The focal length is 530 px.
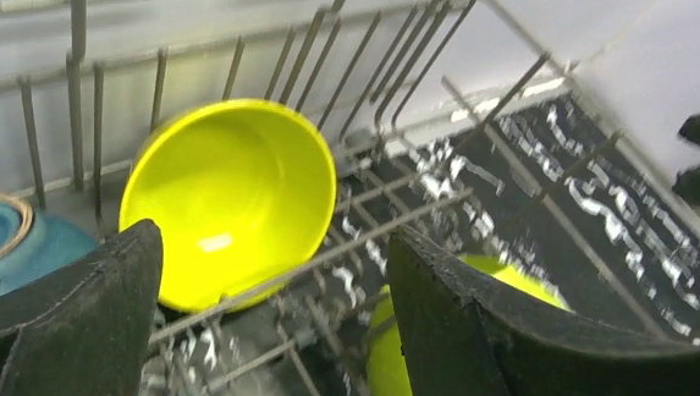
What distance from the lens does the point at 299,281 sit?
1.160ft

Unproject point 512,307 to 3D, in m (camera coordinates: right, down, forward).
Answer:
(0.026, 0.018, 0.092)

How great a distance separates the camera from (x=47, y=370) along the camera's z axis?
0.07m

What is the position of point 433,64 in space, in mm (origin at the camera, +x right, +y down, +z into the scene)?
(59, -97, 388)

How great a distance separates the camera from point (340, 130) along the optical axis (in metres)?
0.39

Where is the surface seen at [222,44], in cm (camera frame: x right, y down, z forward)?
(-5.9, -7.2, 23.8)

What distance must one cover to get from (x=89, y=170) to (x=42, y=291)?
188mm

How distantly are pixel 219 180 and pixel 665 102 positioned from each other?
532 mm

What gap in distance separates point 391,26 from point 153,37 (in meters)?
0.15

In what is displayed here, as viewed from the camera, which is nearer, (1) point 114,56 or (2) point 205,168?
(1) point 114,56

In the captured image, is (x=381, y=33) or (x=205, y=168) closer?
(x=205, y=168)

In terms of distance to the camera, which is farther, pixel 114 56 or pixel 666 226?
pixel 666 226

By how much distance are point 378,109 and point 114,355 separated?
1.048 ft

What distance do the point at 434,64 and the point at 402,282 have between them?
0.29 metres

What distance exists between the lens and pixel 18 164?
222 mm

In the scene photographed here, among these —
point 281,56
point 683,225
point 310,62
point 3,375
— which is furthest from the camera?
point 683,225

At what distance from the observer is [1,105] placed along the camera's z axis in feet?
0.62

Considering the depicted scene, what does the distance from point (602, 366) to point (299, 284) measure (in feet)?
1.00

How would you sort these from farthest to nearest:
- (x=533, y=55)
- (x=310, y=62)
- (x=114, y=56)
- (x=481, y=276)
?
(x=533, y=55) → (x=310, y=62) → (x=114, y=56) → (x=481, y=276)

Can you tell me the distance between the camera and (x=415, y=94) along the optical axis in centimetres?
42.9

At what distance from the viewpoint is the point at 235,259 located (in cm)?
29.7

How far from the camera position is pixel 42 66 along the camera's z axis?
18.9cm

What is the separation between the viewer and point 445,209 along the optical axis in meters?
0.44
